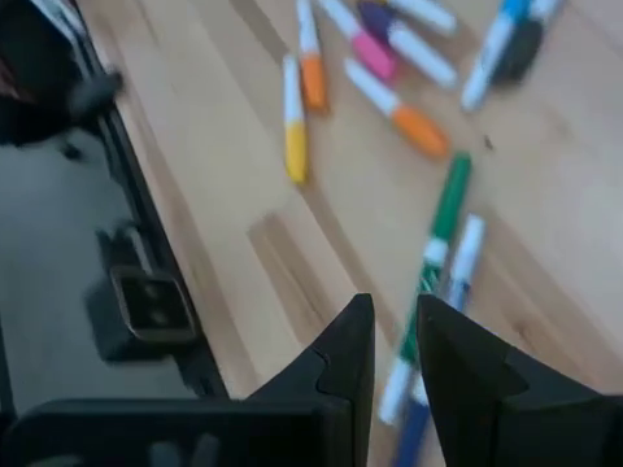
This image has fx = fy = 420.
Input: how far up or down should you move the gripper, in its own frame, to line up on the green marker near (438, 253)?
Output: 2.4 cm down.
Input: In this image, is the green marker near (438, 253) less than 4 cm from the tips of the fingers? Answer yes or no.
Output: No.
